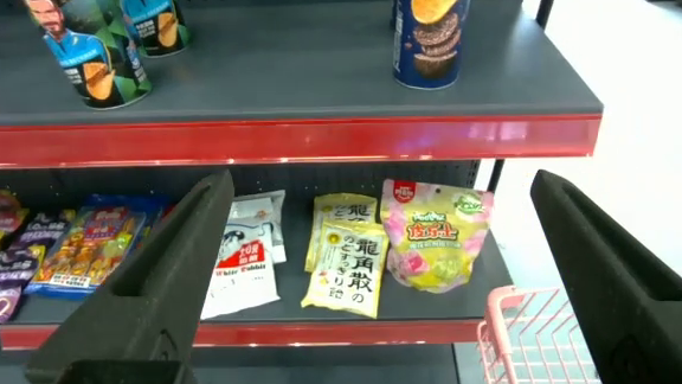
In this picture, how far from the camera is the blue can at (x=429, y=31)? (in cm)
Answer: 35.0 centimetres
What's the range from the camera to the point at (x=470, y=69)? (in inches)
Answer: 16.4 inches
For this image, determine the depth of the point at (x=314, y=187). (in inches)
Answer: 33.5 inches
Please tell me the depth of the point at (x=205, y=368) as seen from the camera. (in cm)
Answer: 99.9 centimetres
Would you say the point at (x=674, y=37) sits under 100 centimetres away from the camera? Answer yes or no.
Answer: No
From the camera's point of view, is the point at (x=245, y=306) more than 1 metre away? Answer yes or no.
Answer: No
